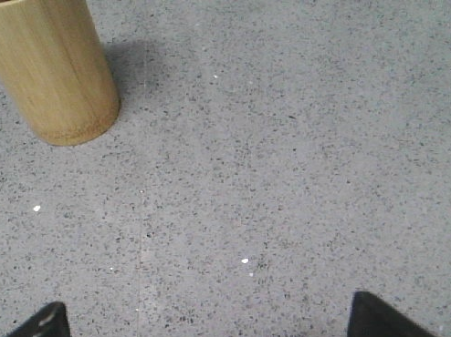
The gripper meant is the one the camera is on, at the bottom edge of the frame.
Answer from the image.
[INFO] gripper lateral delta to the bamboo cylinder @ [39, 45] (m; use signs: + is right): -0.108
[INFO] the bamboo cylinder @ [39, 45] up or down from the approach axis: up
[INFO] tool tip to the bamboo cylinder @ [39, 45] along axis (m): 0.199
